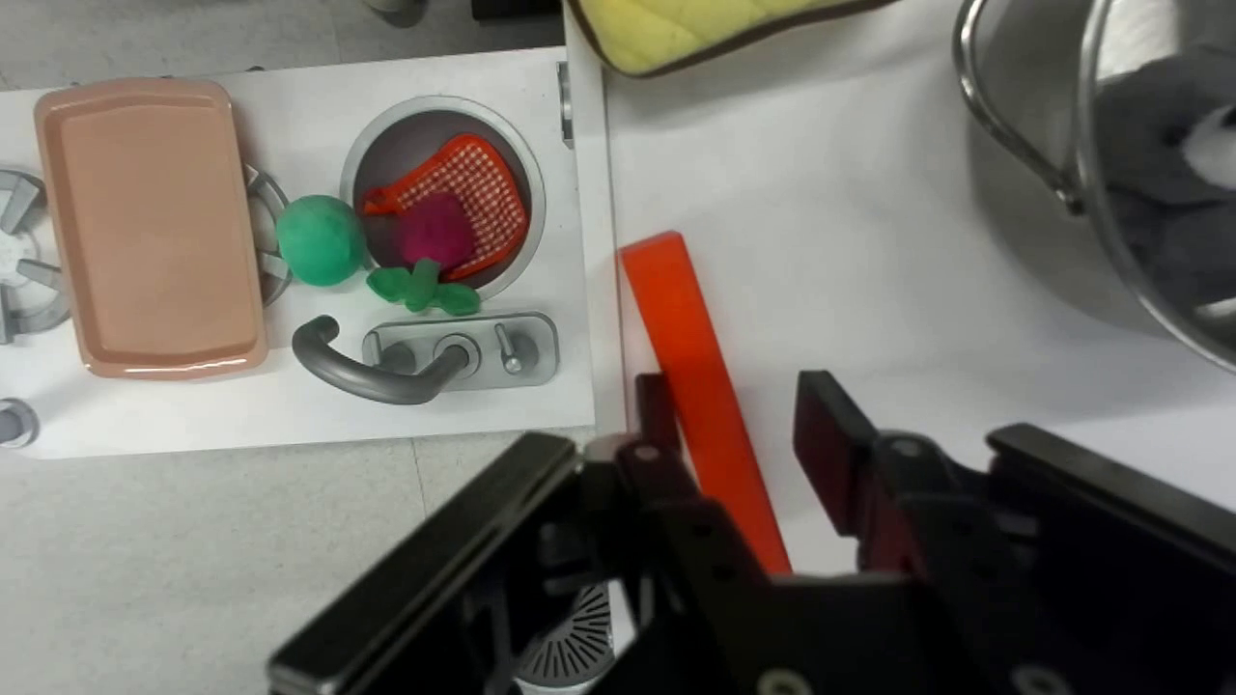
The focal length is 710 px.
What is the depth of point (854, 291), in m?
0.20
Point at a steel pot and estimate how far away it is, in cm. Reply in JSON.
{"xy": [1144, 48], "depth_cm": 18.1}
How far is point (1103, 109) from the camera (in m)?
0.17
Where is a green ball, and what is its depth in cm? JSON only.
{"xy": [321, 239], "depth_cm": 51.3}
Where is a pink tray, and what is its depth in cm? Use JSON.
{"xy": [155, 232], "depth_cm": 53.9}
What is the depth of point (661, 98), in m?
0.19
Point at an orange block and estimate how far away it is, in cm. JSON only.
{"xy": [679, 314], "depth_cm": 18.4}
